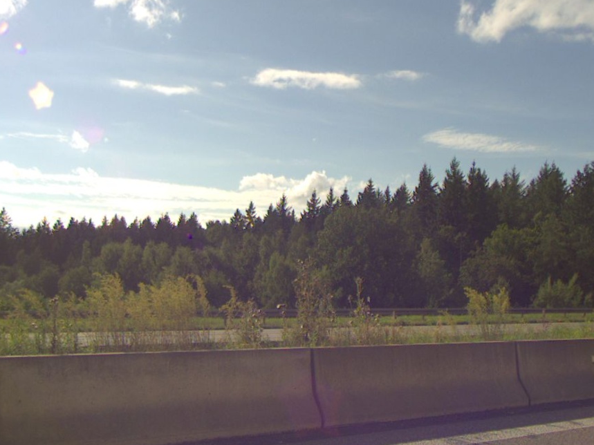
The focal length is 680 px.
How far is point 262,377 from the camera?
7.20 meters

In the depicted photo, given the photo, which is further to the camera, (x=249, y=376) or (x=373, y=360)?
(x=373, y=360)

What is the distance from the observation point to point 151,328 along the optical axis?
7216 mm

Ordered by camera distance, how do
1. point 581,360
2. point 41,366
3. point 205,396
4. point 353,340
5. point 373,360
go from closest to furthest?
point 41,366 < point 205,396 < point 373,360 < point 353,340 < point 581,360

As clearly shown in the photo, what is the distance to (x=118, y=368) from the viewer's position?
20.7 ft

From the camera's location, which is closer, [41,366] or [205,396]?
[41,366]

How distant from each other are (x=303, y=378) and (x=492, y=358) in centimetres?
317

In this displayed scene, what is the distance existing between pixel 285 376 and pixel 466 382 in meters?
2.84

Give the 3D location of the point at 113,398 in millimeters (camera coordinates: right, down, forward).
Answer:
(-1746, 1596, 6222)

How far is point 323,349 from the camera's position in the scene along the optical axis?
7.76 metres

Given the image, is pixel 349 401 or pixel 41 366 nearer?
pixel 41 366

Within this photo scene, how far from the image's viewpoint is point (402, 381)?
329 inches

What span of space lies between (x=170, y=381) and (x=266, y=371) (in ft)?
3.71

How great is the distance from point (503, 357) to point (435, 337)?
1141 millimetres

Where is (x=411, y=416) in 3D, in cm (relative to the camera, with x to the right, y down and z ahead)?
(134, 222, 807)

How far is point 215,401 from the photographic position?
22.1ft

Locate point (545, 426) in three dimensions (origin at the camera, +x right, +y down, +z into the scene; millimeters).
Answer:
(2640, 2099, 7380)

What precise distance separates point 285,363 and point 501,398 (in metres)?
3.38

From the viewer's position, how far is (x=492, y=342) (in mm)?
9480

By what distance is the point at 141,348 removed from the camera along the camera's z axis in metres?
7.27

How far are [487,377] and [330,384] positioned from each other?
2609 mm

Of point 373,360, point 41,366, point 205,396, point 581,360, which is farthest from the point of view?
point 581,360

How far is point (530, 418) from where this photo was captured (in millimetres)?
7929
